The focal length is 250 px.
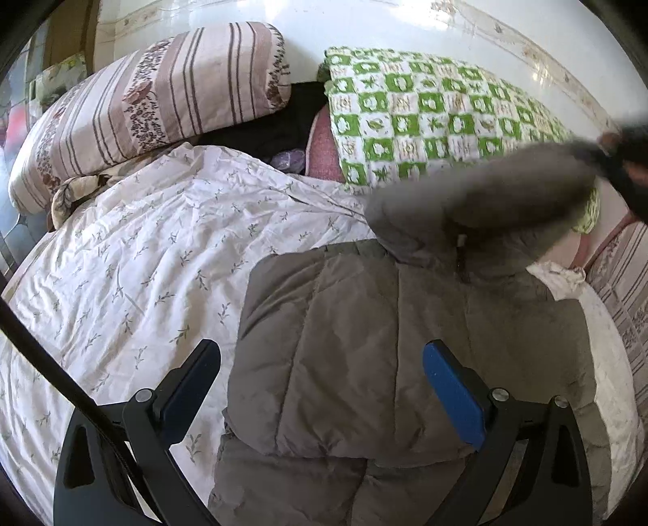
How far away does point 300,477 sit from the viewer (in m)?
0.123

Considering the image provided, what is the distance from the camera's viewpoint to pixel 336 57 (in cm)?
33.2

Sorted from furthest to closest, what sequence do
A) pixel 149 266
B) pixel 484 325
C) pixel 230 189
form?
pixel 230 189, pixel 149 266, pixel 484 325

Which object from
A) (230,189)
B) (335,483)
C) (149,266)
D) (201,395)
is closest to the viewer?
(201,395)

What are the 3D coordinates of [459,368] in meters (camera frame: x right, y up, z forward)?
(0.052, -0.038, 0.080)

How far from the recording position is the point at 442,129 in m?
0.310

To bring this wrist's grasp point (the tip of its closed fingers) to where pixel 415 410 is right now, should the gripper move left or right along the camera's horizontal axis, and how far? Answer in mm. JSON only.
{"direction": "right", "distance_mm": 62}

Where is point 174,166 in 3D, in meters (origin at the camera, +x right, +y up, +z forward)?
(-0.272, 0.193, 0.371)

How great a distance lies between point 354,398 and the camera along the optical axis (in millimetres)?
145

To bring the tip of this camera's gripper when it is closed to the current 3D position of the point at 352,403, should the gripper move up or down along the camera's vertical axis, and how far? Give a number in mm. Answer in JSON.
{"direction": "down", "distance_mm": 51}

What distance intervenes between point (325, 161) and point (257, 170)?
0.122m

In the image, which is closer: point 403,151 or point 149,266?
point 149,266

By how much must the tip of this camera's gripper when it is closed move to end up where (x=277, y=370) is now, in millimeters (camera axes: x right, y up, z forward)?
(-31, -34, 31)

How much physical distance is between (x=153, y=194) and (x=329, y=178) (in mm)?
322

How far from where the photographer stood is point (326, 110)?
451 millimetres

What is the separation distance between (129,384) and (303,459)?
169 mm

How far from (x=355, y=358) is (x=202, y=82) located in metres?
0.455

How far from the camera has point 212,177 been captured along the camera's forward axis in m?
0.395

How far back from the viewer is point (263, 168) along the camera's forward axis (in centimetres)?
40.0

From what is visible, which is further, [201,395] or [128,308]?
[128,308]

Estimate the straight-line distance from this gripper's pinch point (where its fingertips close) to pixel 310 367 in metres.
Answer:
0.045

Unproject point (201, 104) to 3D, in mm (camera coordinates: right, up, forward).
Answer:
(-208, 287, 322)

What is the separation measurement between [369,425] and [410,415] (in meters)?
0.029

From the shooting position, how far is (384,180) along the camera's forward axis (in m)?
0.361

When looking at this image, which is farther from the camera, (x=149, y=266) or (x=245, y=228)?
(x=245, y=228)

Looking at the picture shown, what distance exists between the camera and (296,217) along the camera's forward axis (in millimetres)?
378

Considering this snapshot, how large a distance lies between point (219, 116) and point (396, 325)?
0.441 m
